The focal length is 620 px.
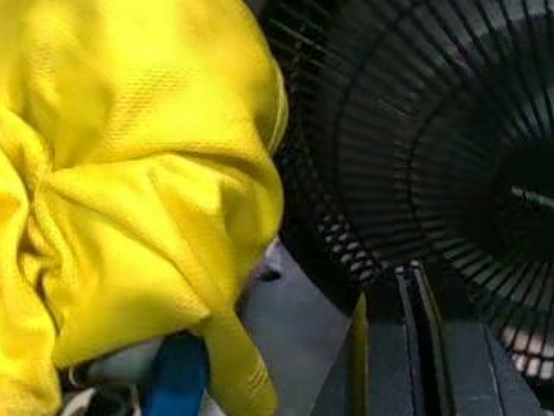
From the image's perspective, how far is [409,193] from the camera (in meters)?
0.327

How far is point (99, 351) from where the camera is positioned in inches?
5.90

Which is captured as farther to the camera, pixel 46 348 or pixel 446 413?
pixel 46 348

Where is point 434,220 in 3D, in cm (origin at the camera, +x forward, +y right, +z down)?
(32.9, 8.7, 0.7)

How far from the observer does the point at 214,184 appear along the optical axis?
15.5 centimetres

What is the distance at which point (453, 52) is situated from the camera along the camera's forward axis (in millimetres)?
266

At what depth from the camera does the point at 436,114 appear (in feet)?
0.951

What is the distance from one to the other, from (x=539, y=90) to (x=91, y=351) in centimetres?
20.8

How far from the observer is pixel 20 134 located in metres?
0.167

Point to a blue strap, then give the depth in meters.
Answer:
(172, 404), 0.154 meters

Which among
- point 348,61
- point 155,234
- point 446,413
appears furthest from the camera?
point 348,61

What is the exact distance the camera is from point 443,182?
1.024 feet

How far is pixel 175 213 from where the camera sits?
0.150m

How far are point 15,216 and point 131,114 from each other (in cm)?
3.7

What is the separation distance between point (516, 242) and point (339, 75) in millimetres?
125

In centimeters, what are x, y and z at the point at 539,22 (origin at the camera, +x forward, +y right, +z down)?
(23.8, 10.7, -7.6)

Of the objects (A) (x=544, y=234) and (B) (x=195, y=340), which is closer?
(B) (x=195, y=340)

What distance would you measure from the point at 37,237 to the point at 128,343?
0.115ft
